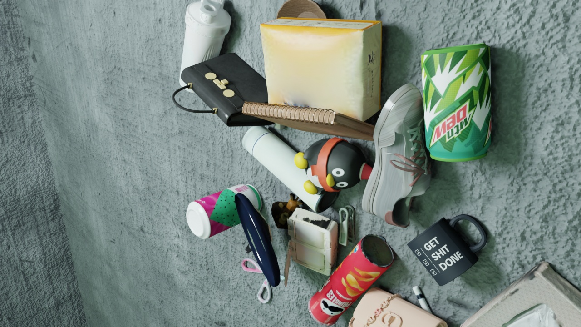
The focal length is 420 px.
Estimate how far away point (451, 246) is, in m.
0.596
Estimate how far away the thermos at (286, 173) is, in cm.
84.5
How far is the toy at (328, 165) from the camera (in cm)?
72.7
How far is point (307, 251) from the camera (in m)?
0.785
